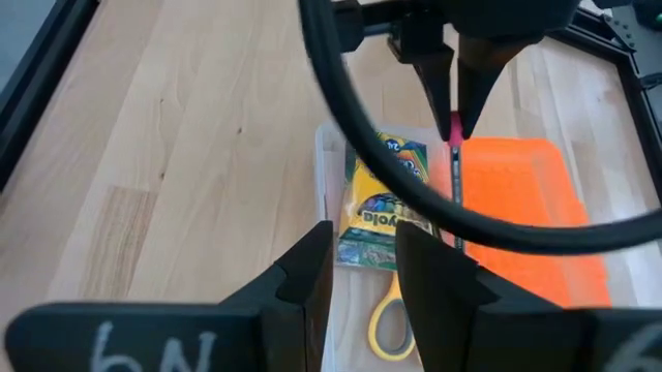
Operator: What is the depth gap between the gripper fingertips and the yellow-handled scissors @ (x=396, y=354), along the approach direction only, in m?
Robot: 0.10 meters forward.
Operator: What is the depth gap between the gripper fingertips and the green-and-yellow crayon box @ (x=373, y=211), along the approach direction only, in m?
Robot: 0.15 meters forward.
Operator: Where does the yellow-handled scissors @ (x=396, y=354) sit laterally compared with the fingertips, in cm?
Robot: For the yellow-handled scissors @ (x=396, y=354): 4 centimeters to the right.
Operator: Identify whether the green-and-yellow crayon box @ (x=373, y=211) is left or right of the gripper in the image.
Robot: My answer: right.
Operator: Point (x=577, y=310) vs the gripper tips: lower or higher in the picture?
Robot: In the picture, point (x=577, y=310) appears lower than the gripper tips.
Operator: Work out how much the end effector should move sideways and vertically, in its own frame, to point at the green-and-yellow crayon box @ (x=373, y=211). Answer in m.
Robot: The sideways and vertical offset from the gripper's axis to the green-and-yellow crayon box @ (x=373, y=211) is 0.02 meters to the right and 0.06 meters down.
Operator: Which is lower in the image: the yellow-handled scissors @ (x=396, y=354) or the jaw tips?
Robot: The yellow-handled scissors @ (x=396, y=354) is lower in the image.
